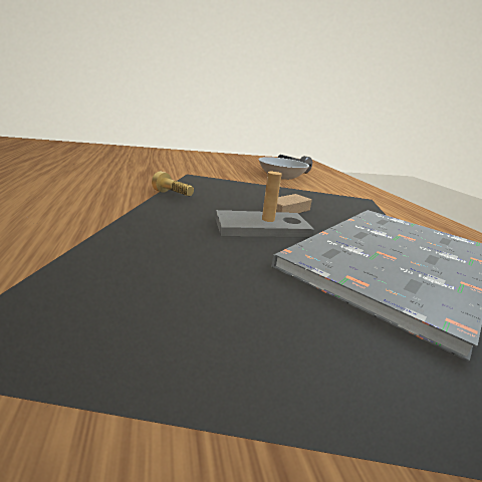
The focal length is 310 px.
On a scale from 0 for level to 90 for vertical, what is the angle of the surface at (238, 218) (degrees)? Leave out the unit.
0
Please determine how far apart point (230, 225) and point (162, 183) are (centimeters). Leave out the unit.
12.9
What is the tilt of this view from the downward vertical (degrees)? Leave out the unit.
66
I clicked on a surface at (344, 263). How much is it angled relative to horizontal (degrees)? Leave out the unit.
0
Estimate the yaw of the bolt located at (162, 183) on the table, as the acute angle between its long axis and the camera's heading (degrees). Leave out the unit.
56
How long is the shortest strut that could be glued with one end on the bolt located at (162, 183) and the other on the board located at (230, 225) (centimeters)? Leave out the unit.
5.4
